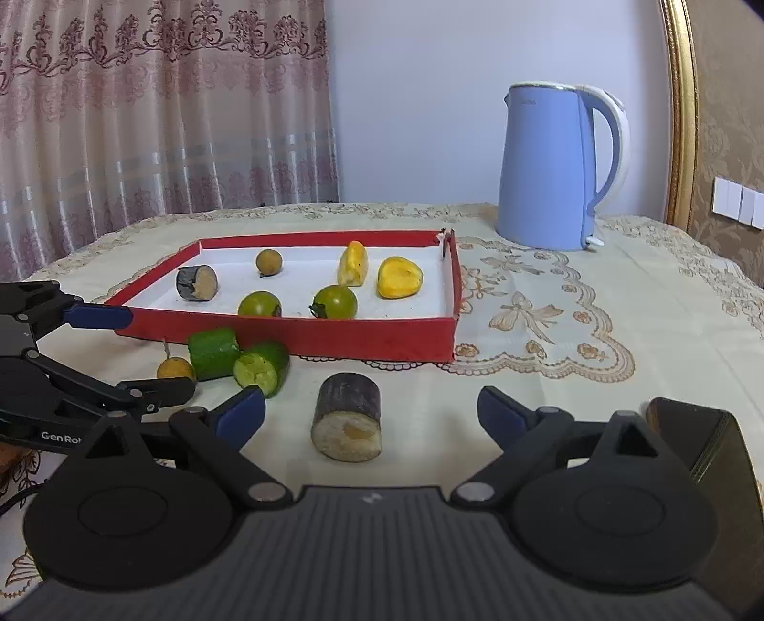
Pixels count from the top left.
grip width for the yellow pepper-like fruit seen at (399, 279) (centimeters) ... 4
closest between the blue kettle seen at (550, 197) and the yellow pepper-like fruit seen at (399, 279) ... yellow pepper-like fruit
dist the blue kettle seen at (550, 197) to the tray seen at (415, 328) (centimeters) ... 32
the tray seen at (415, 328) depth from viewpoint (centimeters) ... 22
